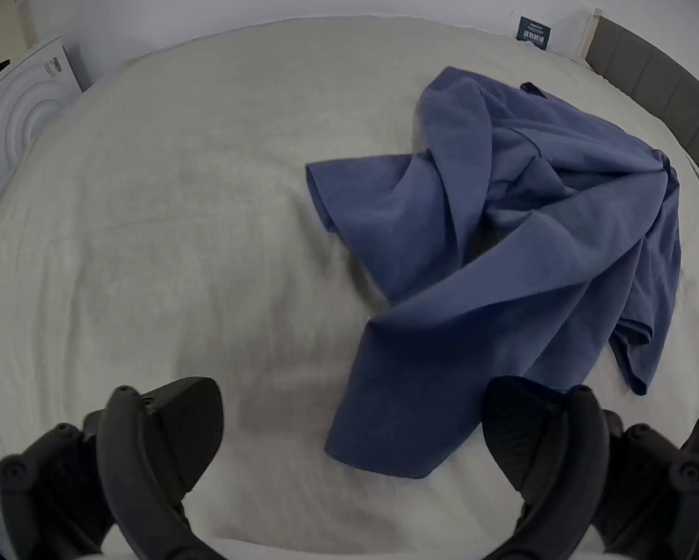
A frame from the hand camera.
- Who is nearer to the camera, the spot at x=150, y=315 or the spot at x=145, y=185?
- the spot at x=150, y=315
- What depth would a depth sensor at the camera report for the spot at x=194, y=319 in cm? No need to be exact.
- around 12 cm
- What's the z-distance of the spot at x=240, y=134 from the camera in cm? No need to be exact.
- around 18 cm
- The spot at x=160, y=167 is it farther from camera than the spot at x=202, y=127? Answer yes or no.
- no
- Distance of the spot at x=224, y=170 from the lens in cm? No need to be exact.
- around 16 cm
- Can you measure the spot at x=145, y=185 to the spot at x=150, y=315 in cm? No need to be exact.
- around 11 cm
